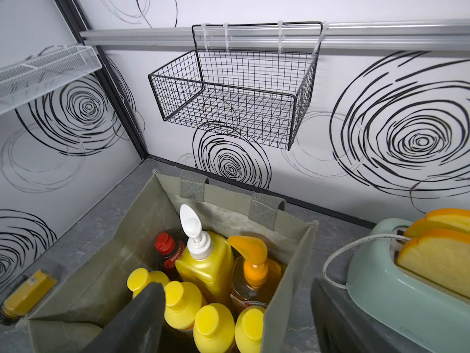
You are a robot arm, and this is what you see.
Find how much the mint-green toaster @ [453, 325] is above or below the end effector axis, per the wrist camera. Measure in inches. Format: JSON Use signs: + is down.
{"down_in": 8.7}
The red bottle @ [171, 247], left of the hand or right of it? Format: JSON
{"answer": "left"}
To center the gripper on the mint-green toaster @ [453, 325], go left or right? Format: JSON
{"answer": "right"}
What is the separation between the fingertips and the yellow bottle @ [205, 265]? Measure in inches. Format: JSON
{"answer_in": 8.4}
